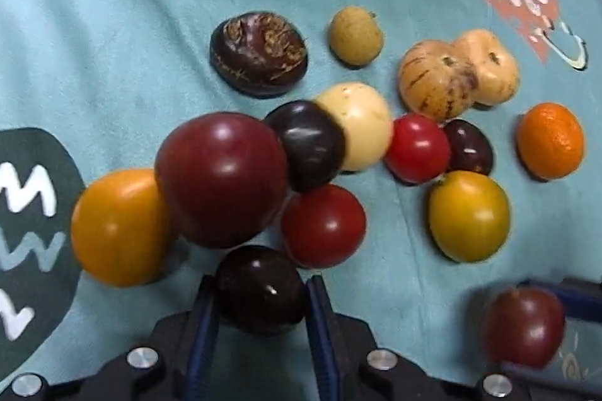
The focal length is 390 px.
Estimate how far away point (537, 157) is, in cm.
17.8
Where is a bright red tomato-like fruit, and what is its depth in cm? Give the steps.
Position in the image: (322, 226)
Opposite edges: (282, 242), (365, 212)
Apparent size = sqrt((365 - 282)^2 + (242 - 212)^2) = 88 px
True size: about 3.2 cm
Distance from the camera = focal length * true size / apparent size = 390 * 3.2 / 88 = 14.2 cm
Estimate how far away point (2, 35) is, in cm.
15.1
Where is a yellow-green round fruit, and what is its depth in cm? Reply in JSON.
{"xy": [467, 214], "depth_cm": 14.3}
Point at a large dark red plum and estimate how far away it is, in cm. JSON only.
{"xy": [222, 179], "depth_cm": 9.7}
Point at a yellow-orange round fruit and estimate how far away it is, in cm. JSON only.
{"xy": [118, 229], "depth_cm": 11.2}
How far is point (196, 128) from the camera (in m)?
0.102
